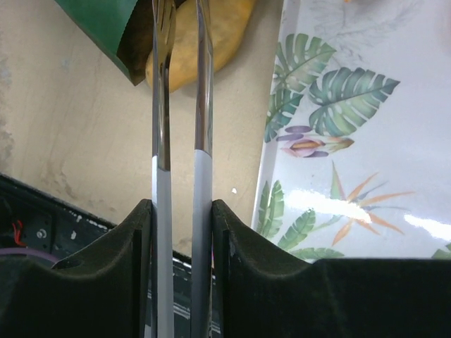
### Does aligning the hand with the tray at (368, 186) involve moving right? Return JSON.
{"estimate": true}

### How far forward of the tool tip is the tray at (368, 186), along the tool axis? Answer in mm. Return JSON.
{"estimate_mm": 73}

